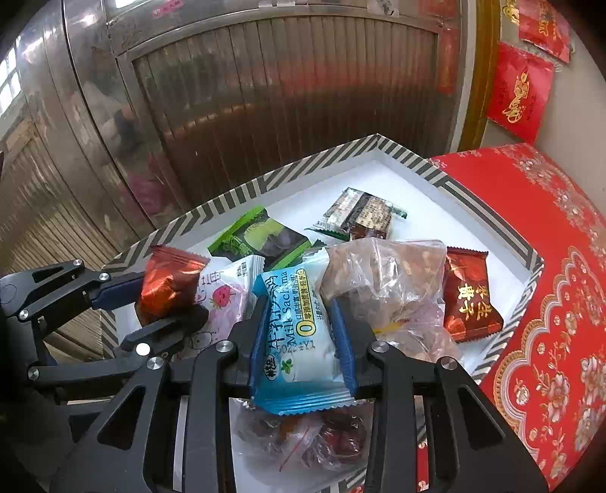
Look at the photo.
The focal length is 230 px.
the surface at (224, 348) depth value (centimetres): 7.6
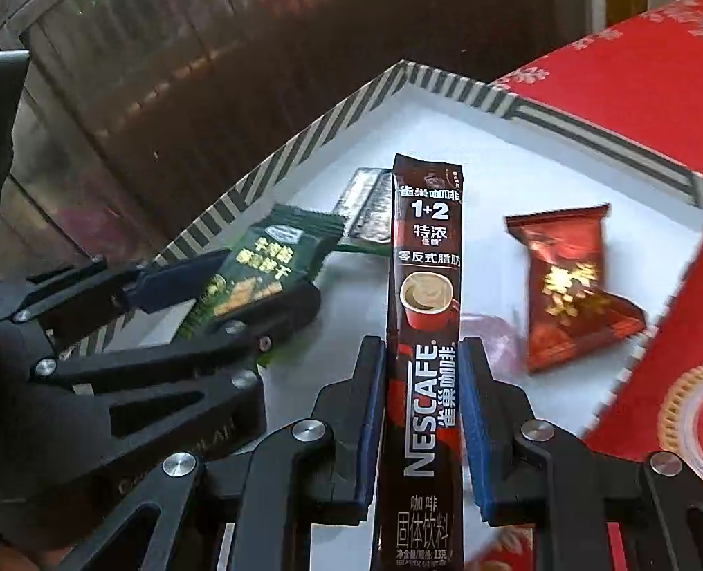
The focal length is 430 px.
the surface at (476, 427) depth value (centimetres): 8.4
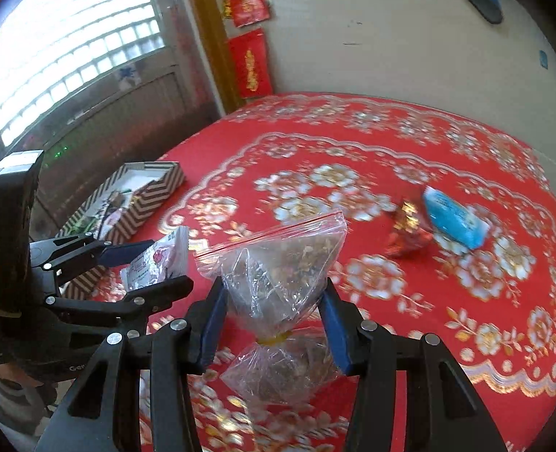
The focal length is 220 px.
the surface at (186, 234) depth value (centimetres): 17.9
